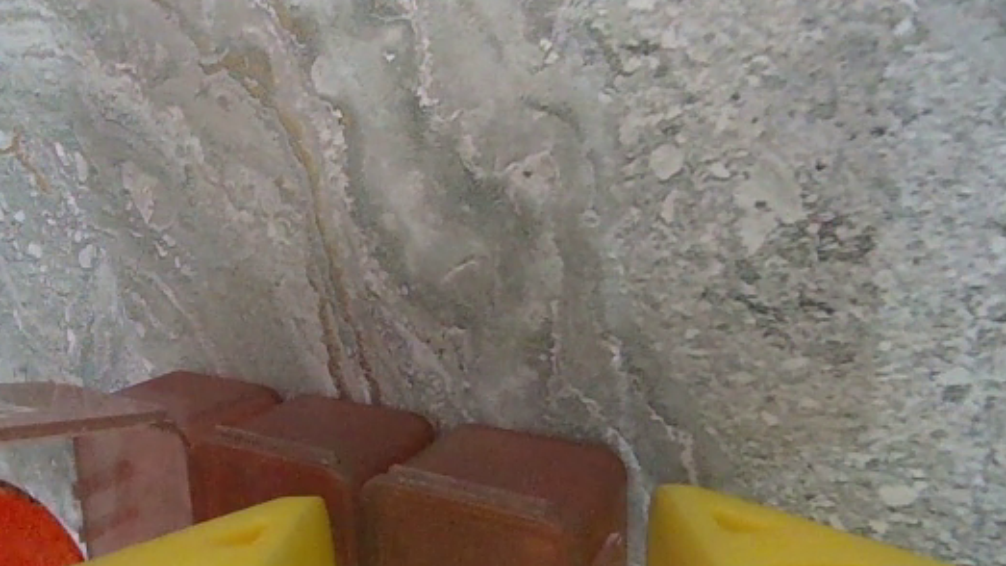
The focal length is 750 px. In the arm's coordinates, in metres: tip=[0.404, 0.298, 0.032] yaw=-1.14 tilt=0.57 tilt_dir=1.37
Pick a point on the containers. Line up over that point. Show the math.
Containers: at (489, 549)
Spot straight below the gripper: (490, 526)
Offset right in the image ≈ 0.005 m
Offset up in the image ≈ 0.002 m
Image right, in the arm's axes = (cos(yaw), sin(yaw)) = (cos(-1.14), sin(-1.14)) = (0.418, -0.909)
Image up, in the arm's axes = (-sin(yaw), cos(yaw)) = (0.909, 0.418)
Move = offset right × image right + offset up × image up = 0.005 × (0.418, -0.909) + 0.002 × (0.909, 0.418) = (0.004, -0.004) m
Goal = tip + move = (0.404, 0.298) + (0.004, -0.004) = (0.408, 0.294) m
Length of the move = √(0.004² + (-0.004)²) = 0.006 m
Lined up to begin with (within 0.02 m)? 0.006 < 0.02, so yes
